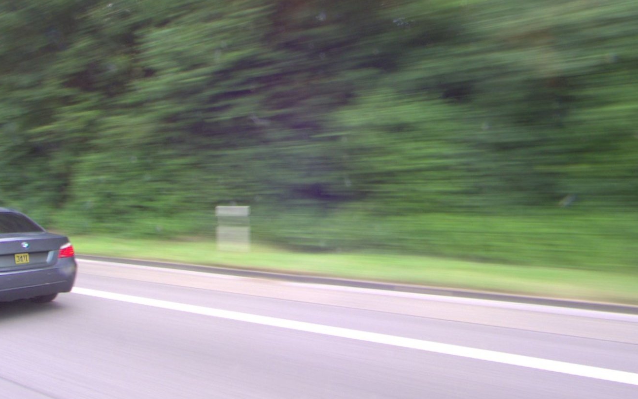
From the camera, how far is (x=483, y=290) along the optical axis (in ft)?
25.4

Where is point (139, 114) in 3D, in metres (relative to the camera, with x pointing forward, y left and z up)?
(17.25, 6.58, 2.96)

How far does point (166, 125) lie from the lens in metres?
15.9

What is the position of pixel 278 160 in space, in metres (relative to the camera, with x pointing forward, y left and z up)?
(14.16, 1.22, 1.13)

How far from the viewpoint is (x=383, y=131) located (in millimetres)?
12026

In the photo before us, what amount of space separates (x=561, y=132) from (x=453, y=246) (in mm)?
3296

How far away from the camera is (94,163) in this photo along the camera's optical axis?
16.8 m

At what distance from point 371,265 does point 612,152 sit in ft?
16.9

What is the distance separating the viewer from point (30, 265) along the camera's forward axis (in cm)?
531

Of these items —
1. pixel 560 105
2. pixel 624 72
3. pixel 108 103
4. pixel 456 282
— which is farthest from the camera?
pixel 108 103

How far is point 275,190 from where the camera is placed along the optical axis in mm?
13651

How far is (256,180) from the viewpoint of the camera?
1456 centimetres

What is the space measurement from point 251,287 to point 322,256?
92.4 inches

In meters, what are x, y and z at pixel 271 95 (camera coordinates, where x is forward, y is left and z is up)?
(15.26, 1.53, 3.22)

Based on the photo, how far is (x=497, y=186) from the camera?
34.8 ft

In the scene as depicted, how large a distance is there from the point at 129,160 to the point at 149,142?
37.0 inches

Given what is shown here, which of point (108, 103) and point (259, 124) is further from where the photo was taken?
point (108, 103)

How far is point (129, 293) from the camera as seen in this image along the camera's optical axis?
781cm

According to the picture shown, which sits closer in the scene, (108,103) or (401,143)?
(401,143)

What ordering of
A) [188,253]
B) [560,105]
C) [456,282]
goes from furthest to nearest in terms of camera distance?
1. [188,253]
2. [560,105]
3. [456,282]

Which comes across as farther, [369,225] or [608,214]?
[369,225]

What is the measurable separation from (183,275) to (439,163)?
6.13 meters

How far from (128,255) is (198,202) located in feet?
11.3
